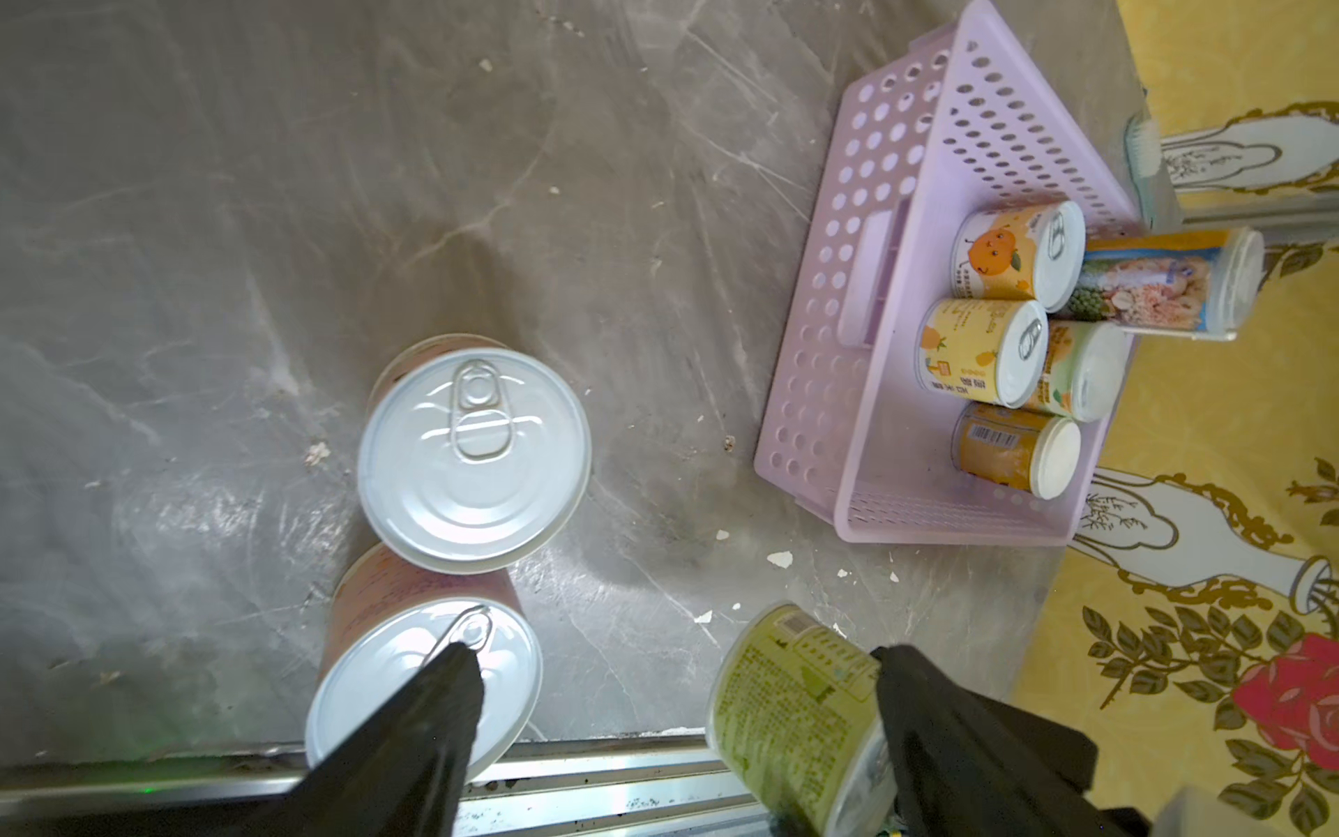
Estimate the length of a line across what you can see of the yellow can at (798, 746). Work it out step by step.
Actual size ~ 7.0 cm
Opposite edges: (762, 801), (864, 651)
Size in pixels = sqrt((864 - 762)**2 + (801 - 651)**2) = 181 px
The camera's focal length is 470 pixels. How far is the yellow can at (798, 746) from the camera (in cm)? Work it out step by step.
Distance from the camera = focal length * actual size / size in pixels = 470 * 7.0 / 181 = 18.2 cm
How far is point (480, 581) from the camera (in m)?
0.18
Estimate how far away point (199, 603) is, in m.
0.17
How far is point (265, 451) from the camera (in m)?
0.18
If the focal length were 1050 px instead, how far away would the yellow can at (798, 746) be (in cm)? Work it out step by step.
Distance from the camera = focal length * actual size / size in pixels = 1050 * 7.0 / 181 = 40.6 cm
